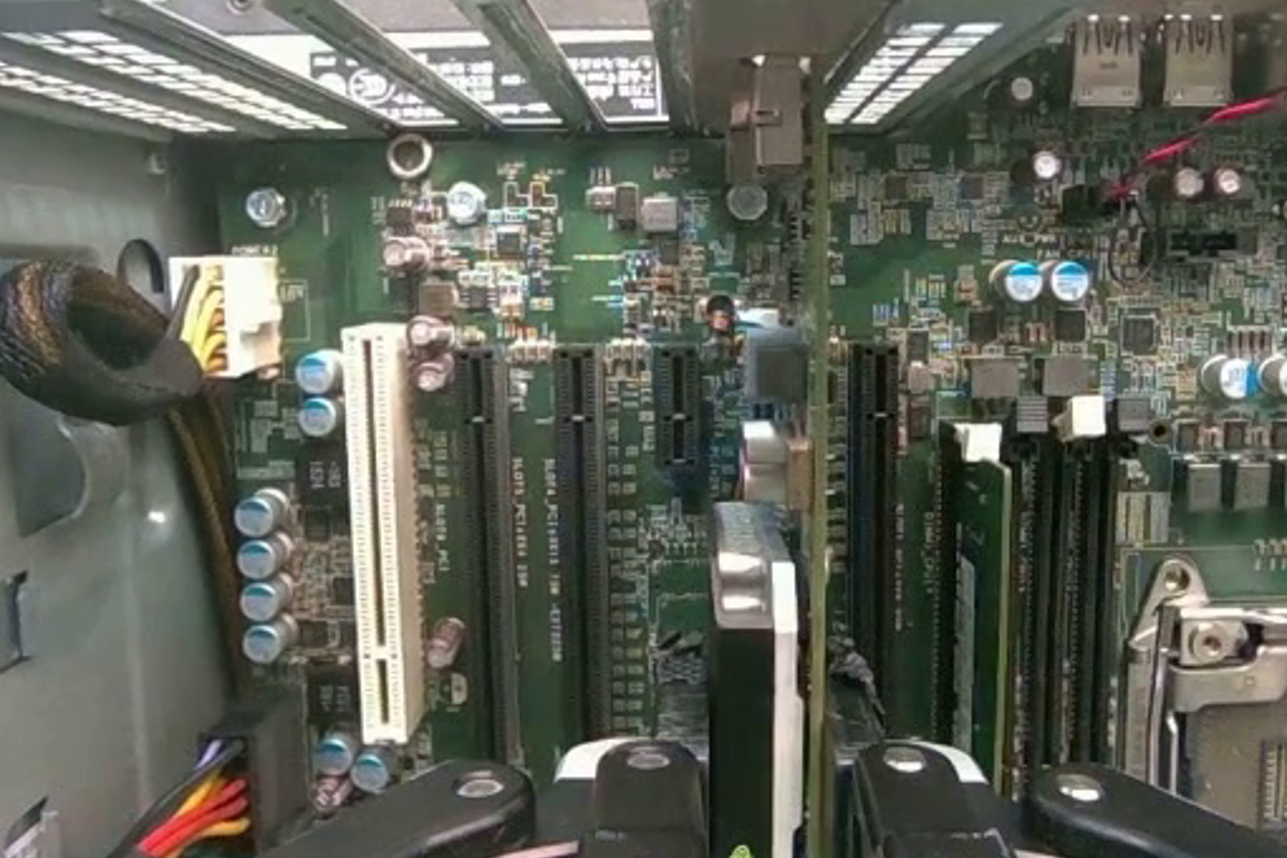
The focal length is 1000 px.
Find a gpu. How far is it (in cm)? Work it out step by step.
Location: (755, 702)
Endpoints: (710, 728), (803, 728)
Size in pixels = 803 − 710 = 93 px
Real size ≈ 1.2 cm
Depth = focal length × real size / size in pixels = 1000 × 1.2 / 93 = 12.9 cm
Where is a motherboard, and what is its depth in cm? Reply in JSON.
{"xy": [609, 258], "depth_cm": 20.8}
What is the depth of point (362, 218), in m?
0.206
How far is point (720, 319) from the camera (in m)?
0.209
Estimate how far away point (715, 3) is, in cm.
10.6
